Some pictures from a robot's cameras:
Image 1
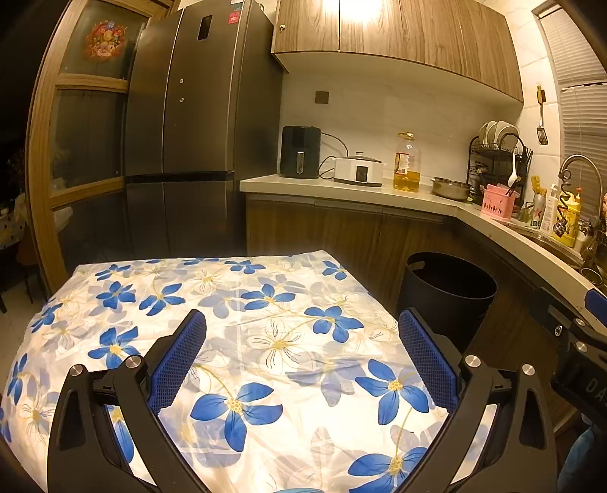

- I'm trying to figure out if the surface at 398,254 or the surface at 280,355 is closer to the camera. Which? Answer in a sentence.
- The nearer one is the surface at 280,355.
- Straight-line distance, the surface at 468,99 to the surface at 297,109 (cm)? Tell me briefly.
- About 120.8 cm apart.
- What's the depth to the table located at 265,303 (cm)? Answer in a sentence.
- It's about 40.9 cm away.
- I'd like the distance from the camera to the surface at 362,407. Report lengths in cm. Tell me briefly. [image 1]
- About 22.9 cm.
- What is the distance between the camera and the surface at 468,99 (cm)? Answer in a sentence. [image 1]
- It's about 105.5 cm away.
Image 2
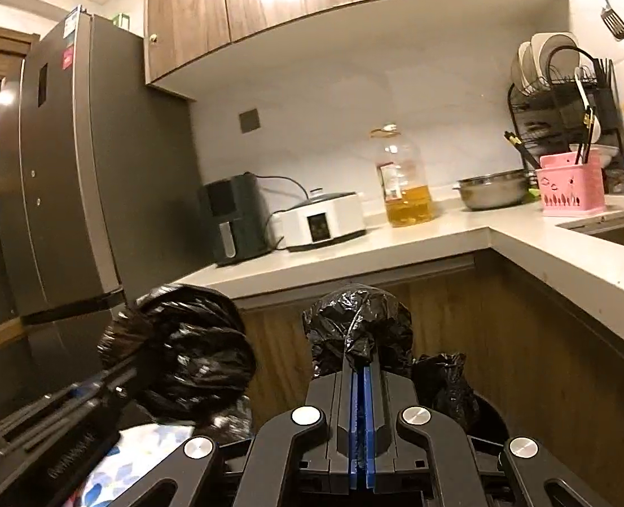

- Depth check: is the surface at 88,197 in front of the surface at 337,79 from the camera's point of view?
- Yep
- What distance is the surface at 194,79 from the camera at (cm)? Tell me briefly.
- Approximately 116.1 cm.
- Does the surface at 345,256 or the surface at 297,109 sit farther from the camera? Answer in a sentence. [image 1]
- That would be the surface at 297,109.
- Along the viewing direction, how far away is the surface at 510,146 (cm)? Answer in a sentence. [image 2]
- It's about 112.0 cm away.
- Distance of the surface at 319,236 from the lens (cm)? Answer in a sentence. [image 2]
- I'd say 102.0 cm.
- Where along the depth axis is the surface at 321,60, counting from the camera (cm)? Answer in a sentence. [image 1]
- It's roughly 102.5 cm from the lens.
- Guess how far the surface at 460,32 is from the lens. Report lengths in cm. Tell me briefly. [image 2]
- About 107.7 cm from the camera.
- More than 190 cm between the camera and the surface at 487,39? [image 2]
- Nope
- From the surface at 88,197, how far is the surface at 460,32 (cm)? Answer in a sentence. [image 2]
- My estimate is 143.1 cm.
